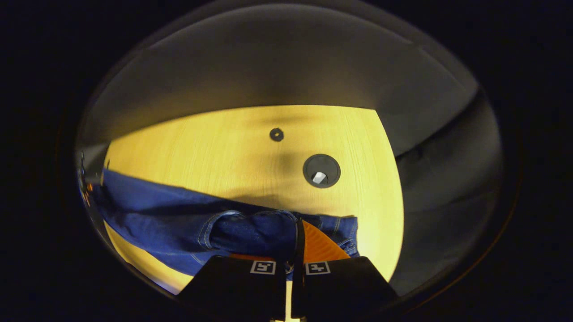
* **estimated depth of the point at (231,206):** 173 mm
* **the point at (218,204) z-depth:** 177 mm
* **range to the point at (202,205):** 177 mm
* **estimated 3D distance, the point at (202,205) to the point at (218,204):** 30 mm
